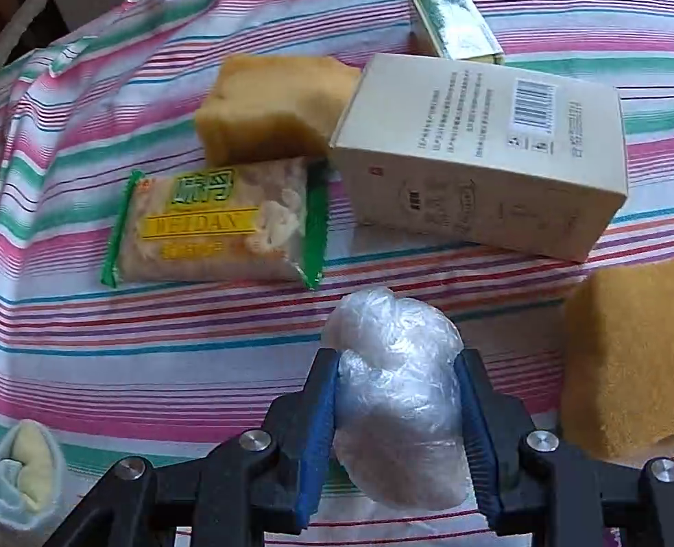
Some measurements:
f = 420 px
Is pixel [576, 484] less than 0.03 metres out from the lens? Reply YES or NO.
NO
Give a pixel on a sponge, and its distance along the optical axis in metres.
[650, 359], 0.096 metres
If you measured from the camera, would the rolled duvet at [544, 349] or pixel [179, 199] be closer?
not visible
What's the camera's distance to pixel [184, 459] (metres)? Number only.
0.155
